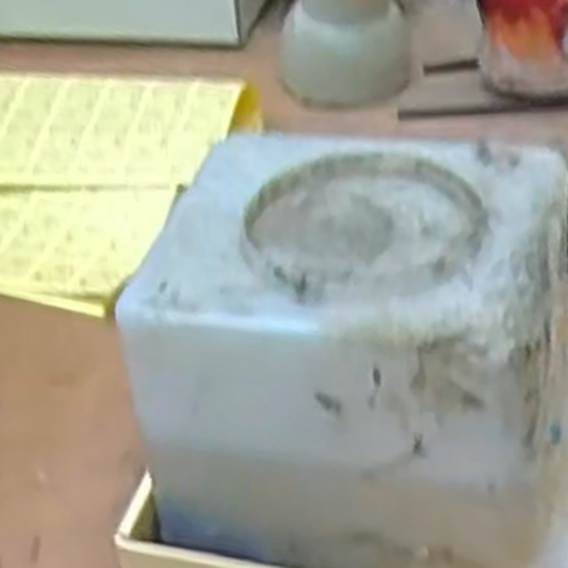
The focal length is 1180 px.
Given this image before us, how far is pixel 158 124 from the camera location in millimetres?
568

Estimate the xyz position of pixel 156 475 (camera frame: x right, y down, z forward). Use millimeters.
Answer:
(-39, 58, 356)

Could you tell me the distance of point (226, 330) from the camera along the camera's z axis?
309 millimetres

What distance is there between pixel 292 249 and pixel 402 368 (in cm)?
5.5

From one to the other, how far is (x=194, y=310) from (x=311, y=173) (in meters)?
0.07

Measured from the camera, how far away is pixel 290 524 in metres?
0.35

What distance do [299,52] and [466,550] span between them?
338 mm

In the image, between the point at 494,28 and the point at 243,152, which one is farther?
the point at 494,28

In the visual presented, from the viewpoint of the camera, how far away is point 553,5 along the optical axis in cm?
56.4

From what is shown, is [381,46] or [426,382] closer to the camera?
[426,382]

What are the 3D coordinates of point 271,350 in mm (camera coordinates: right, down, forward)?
(-3, 17, 307)

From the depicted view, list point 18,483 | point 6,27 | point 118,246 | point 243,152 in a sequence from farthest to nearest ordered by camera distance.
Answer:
1. point 6,27
2. point 118,246
3. point 18,483
4. point 243,152

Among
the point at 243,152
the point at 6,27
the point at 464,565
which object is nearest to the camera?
the point at 464,565

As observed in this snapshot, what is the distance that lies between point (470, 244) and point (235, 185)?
0.08 metres

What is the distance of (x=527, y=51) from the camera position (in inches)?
22.99

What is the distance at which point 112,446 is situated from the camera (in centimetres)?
43.0

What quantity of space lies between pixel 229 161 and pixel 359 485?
4.36 inches

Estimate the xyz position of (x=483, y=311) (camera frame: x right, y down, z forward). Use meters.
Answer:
(0.051, 0.007, 0.300)

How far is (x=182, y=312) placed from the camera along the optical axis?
31.2 cm

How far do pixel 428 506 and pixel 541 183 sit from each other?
0.324ft

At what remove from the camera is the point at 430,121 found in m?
0.61

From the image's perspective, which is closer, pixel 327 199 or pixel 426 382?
pixel 426 382

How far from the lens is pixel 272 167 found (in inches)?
14.24
